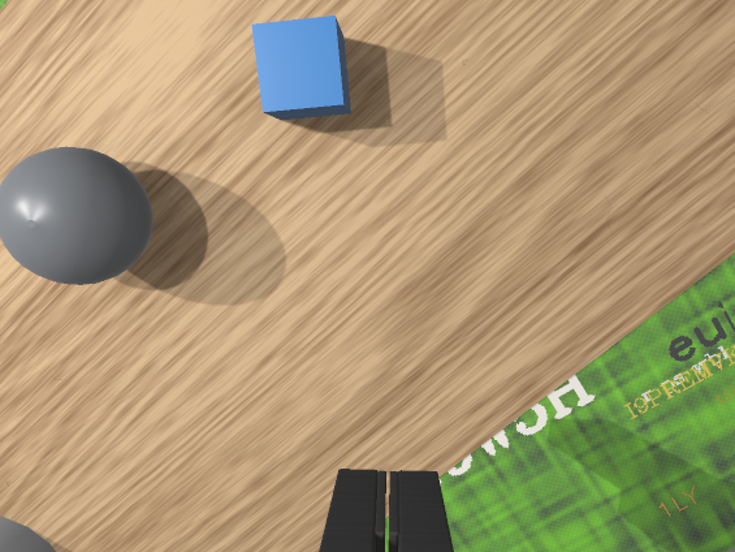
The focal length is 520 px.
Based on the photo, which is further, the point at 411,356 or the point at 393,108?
the point at 411,356

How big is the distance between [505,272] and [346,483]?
0.150 m

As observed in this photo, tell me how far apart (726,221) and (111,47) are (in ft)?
0.942

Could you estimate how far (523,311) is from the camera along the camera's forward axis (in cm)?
24.4

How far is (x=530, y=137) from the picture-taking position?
9.00 inches

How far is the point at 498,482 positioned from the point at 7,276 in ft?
0.873

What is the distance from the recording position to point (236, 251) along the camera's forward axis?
0.247 meters

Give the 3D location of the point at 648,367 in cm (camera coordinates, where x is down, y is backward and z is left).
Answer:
(4.5, -24.7, -13.7)

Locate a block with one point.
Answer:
[302, 68]

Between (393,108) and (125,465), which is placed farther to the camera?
(125,465)

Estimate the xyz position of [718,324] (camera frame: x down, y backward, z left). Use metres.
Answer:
(0.023, -0.241, -0.167)

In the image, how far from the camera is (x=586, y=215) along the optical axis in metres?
0.234

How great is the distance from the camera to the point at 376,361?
25.3 centimetres

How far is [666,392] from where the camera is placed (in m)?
0.249

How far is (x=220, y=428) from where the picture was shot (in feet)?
0.872

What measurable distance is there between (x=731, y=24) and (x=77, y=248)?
28.0cm

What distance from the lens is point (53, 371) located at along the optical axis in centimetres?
26.5

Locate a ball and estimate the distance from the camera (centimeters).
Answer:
(73, 215), 19.3 centimeters
